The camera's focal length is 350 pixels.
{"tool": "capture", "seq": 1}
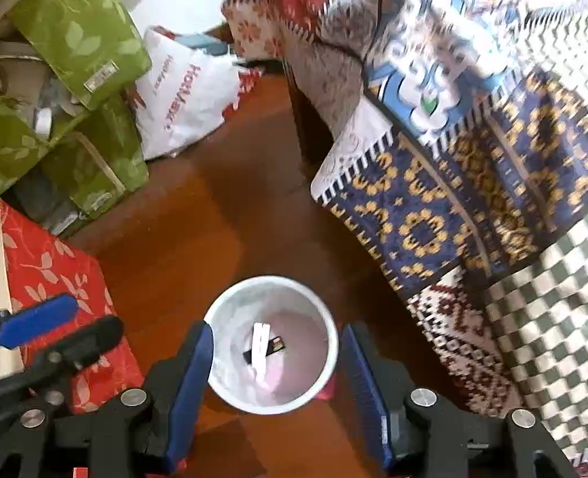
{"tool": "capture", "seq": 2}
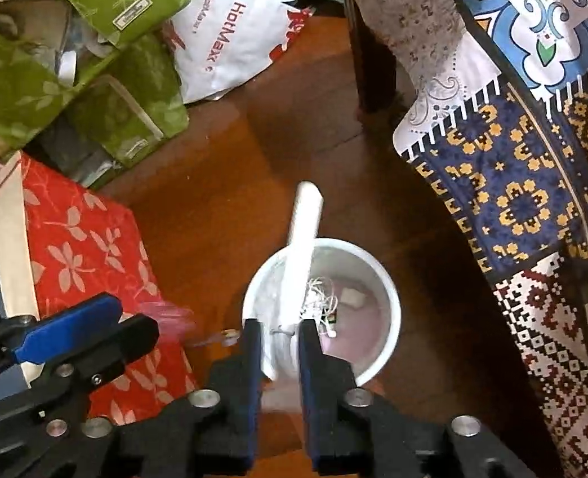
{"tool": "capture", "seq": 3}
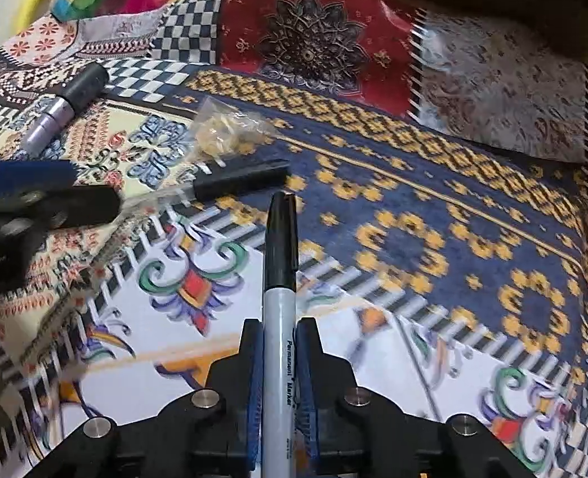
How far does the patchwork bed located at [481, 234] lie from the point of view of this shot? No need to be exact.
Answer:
From where the picture was taken, the patchwork bed located at [481, 234] is about 15 cm away.
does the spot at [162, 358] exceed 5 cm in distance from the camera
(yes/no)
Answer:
Yes.
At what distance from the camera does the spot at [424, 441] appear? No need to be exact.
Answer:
Seen from the camera, the spot at [424, 441] lies at a depth of 6 cm.
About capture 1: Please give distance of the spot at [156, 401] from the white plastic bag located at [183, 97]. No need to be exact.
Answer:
The vector from the spot at [156, 401] to the white plastic bag located at [183, 97] has a length of 79 cm.
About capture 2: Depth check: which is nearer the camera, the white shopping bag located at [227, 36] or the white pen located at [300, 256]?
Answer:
Of the two, the white shopping bag located at [227, 36] and the white pen located at [300, 256], the one nearest the camera is the white pen.
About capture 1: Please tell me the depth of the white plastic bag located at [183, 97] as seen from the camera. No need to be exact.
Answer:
In camera coordinates, the white plastic bag located at [183, 97] has a depth of 73 cm.
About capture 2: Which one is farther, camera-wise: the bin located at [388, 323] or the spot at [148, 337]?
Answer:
Of the bin located at [388, 323] and the spot at [148, 337], the one sitting further away is the bin located at [388, 323].
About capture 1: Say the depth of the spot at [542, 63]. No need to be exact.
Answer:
The spot at [542, 63] sits 22 cm from the camera.
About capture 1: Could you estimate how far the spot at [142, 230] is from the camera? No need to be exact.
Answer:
The distance from the camera to the spot at [142, 230] is 76 cm.
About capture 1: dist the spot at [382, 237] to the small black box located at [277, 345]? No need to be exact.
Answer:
The Euclidean distance from the spot at [382, 237] to the small black box located at [277, 345] measures 36 cm.
